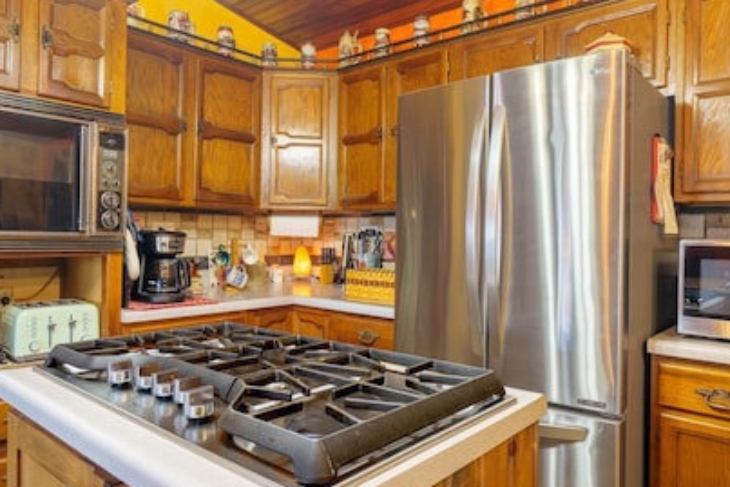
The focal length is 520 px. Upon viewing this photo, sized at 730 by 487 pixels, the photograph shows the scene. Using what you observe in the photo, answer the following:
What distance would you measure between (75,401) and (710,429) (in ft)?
5.75

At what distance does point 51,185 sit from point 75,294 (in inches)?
22.2

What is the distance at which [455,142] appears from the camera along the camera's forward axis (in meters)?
1.94

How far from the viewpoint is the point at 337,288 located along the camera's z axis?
3132mm

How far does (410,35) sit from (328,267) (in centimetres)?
153

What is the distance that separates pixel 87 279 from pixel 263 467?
6.04 ft

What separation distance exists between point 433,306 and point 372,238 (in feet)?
3.83

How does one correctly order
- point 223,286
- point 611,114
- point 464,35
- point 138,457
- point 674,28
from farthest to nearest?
1. point 223,286
2. point 464,35
3. point 674,28
4. point 611,114
5. point 138,457

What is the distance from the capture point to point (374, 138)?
2.89 m

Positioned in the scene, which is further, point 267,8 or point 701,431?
point 267,8

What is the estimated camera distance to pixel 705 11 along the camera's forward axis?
1919 mm

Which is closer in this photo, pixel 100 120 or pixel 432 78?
pixel 100 120

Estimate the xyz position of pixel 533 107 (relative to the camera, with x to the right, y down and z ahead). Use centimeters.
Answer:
(57, -46, 175)

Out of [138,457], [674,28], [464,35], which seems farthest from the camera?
[464,35]

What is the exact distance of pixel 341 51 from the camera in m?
3.10

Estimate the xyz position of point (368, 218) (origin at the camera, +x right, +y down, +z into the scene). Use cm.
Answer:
(2, -17, 328)

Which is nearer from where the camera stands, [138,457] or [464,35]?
[138,457]

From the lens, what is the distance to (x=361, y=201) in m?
2.96

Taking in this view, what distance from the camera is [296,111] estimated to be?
3.05 meters

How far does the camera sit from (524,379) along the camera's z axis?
176 centimetres

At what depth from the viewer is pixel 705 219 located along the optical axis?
224 cm

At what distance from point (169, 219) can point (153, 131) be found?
1.91ft

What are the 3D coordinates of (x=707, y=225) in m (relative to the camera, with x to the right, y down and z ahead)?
(1.44, -0.08, 2.23)
